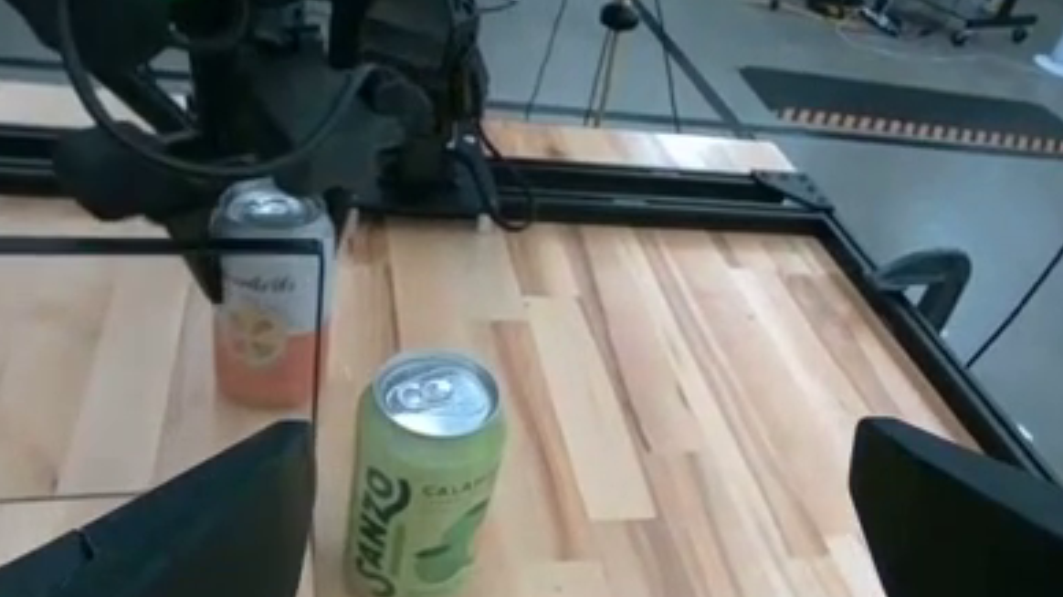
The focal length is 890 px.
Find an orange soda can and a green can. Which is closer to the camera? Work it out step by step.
Orange soda can: pixel (272, 321), depth ≈ 46.4 cm
Green can: pixel (428, 447), depth ≈ 36.0 cm
Compare the depths: 36.0 < 46.4
Closer to the camera: green can
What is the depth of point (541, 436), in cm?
53.7
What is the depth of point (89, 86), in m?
0.34
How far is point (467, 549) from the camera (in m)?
0.41
